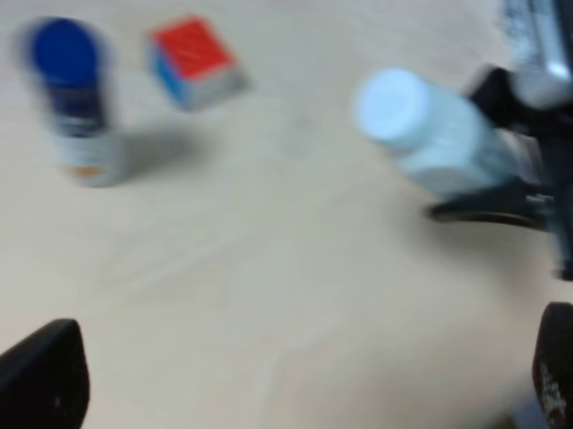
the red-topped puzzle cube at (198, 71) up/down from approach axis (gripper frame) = 8 mm up
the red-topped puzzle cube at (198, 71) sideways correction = 82 mm left
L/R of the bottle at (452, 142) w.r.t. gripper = right
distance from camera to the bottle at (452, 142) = 318 mm
